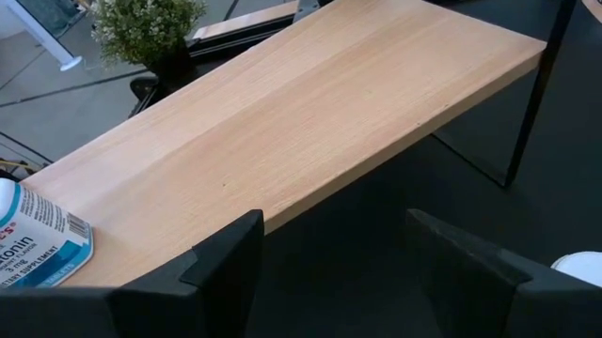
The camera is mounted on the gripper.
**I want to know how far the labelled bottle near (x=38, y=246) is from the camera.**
16.8 centimetres.

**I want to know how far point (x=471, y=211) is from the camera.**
27.8 centimetres.

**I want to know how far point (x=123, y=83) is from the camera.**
295.9 centimetres.

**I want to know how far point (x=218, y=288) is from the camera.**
6.7 centimetres.

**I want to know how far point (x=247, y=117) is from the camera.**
23.0 centimetres.

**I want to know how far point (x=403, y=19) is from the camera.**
24.6 centimetres.

